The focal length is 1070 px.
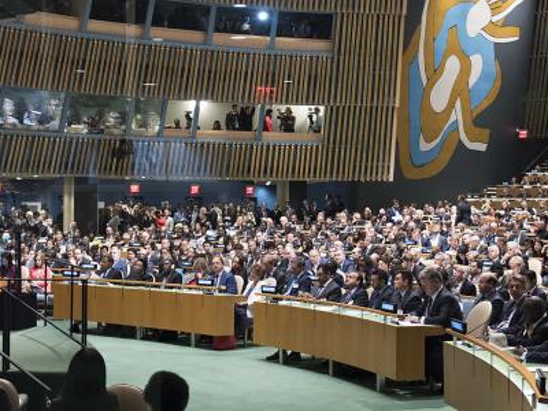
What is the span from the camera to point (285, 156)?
28254 mm

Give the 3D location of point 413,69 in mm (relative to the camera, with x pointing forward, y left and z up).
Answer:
(28327, -3686, 3621)

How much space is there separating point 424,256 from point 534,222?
4.26 meters

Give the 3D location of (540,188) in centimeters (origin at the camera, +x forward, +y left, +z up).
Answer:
(2878, -724, 47)

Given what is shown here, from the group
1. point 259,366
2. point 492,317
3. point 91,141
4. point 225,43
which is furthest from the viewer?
point 225,43

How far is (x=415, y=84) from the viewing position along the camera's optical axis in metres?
28.4

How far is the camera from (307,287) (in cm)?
1367

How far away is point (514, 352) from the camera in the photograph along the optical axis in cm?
812

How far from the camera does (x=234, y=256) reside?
16.2 metres

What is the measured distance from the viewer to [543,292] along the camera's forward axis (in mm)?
10238

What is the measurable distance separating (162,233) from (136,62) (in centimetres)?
2080

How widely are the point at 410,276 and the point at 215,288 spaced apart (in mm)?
3708

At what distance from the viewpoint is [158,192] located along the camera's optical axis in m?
26.6

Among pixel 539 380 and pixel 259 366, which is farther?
pixel 259 366

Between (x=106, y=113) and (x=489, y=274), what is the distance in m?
5.80

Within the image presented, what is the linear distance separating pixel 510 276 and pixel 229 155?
1775 cm

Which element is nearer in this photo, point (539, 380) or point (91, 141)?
point (91, 141)

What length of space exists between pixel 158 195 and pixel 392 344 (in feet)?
56.0

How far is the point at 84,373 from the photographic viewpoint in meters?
2.52

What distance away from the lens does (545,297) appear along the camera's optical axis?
9.98m

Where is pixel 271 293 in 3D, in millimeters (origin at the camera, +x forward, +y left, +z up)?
(13036, 23, -1069)

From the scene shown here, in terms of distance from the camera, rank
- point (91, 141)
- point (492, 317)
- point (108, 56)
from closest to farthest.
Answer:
point (91, 141) < point (108, 56) < point (492, 317)

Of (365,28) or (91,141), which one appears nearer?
(91,141)
